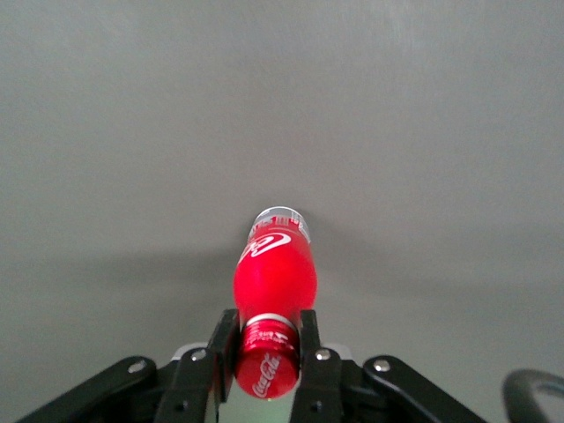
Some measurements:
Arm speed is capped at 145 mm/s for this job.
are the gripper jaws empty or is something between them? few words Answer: Something is between them
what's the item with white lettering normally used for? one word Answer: Drinking
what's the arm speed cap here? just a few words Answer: 145 mm/s
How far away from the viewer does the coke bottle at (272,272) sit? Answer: 18.2 centimetres
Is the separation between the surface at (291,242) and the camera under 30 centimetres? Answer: Yes
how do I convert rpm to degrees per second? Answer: Multiply the rpm by 6 to get degrees per second.
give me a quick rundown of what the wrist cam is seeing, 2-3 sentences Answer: A red bottle with white lettering sits between the two black jaws of a gripper. Behind it is a plain grey surface with soft shadows. A dark curved piece, maybe a cable, shows at the lower right edge.
